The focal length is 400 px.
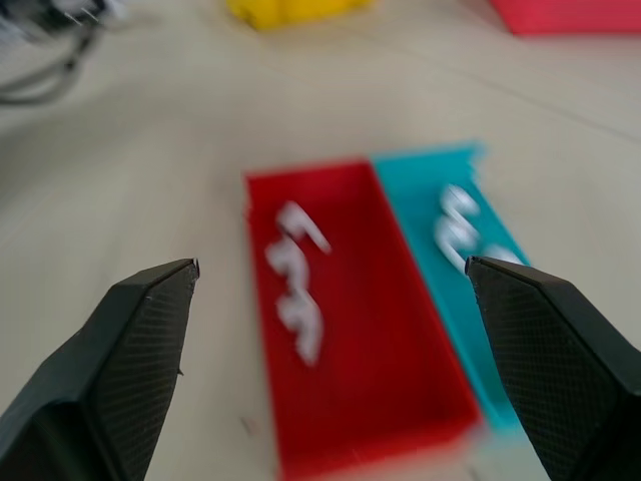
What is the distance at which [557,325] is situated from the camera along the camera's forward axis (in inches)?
2.63

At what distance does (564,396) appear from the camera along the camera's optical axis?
0.066 m

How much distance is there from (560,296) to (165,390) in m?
0.078

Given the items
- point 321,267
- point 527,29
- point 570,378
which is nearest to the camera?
point 570,378

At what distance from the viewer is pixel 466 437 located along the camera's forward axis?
0.465ft

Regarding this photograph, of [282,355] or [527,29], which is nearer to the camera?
[282,355]

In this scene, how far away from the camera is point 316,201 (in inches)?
9.82

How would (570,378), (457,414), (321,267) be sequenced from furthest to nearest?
(321,267)
(457,414)
(570,378)

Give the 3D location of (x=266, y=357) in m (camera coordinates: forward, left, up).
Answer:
(0.190, 0.024, -0.057)

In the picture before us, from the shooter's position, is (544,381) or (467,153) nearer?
(544,381)

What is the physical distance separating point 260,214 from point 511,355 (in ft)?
0.611

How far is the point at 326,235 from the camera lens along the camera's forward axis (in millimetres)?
242

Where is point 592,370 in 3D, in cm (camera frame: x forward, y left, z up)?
(5.9, -4.2, -2.0)

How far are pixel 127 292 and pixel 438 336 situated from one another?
0.135 meters

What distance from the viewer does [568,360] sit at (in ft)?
0.211

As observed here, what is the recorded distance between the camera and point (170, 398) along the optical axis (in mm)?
83

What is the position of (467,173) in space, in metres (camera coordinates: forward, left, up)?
(0.259, -0.099, 0.043)

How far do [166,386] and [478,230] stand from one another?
20.6cm

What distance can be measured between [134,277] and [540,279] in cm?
8.1

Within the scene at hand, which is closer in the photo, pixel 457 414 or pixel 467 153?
pixel 457 414

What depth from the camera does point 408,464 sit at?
15.5 centimetres

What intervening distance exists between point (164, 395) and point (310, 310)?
126 mm

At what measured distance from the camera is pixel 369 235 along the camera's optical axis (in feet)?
0.794
